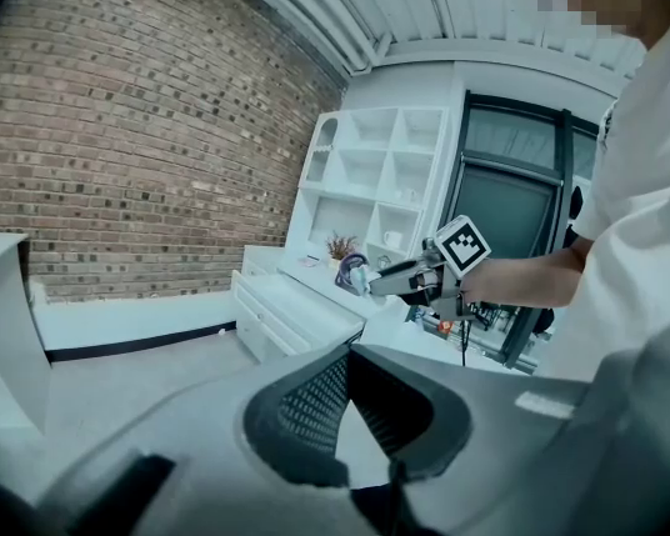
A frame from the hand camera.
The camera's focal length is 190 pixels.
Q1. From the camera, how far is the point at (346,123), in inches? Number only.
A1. 46.1

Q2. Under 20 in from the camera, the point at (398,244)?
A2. nope

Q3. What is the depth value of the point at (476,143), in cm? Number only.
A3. 124.4

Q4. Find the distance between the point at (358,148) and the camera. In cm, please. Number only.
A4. 110.8

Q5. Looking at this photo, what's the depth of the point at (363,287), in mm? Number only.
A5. 301

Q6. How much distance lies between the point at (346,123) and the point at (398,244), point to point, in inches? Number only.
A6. 38.9

